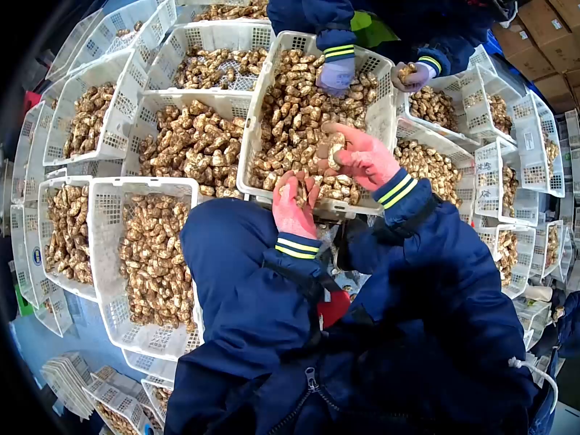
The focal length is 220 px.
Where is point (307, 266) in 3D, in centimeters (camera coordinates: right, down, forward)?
(2.5, 7.3, 32.7)

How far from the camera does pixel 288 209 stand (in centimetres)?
35.3

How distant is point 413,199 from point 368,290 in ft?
0.95

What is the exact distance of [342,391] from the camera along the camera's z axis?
0.15m

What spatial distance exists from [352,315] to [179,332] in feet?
1.65

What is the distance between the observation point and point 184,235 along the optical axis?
1.133ft

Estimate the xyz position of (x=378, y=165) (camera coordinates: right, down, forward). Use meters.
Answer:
(0.124, -0.074, 0.292)

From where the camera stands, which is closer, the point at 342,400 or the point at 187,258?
the point at 342,400

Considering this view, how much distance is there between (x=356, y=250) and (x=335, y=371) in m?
0.49

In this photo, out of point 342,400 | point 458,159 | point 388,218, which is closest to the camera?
point 342,400

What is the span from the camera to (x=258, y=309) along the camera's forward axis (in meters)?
0.28

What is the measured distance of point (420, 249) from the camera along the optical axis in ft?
0.97

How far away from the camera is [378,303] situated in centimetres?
43.1

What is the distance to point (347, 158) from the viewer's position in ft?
1.03

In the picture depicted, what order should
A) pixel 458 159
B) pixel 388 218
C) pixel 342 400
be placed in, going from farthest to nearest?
pixel 458 159 → pixel 388 218 → pixel 342 400

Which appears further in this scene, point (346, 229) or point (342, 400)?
point (346, 229)

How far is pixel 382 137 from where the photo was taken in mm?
543

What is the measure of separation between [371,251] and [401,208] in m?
0.31

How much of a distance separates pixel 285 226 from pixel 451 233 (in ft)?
0.84

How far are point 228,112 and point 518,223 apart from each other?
48.43 inches

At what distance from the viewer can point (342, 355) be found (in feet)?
0.72

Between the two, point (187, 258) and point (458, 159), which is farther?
point (458, 159)

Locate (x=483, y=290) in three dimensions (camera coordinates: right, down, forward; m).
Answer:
(0.270, 0.109, 0.216)
